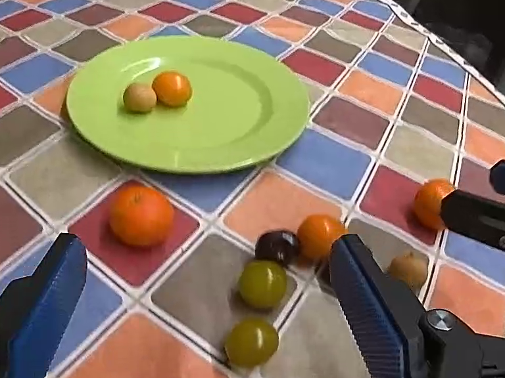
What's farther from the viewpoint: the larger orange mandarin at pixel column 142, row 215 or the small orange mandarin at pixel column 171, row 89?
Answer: small orange mandarin
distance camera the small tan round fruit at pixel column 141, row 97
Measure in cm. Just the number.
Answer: 34.8
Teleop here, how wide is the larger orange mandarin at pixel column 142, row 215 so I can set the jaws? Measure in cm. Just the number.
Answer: 4.3
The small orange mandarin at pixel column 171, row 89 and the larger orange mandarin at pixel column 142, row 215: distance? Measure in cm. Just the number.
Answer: 14.7
